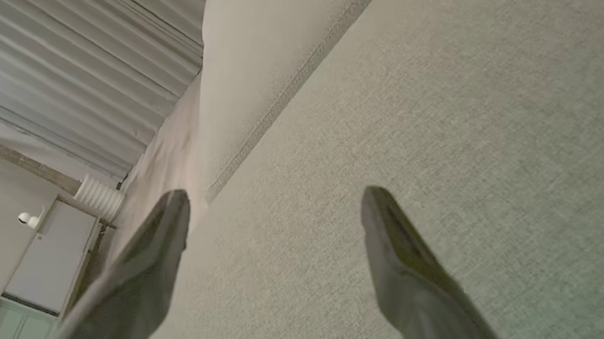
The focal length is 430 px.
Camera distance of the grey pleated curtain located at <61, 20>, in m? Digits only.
3.47
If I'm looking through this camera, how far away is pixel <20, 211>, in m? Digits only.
3.09
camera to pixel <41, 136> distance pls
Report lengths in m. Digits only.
3.91
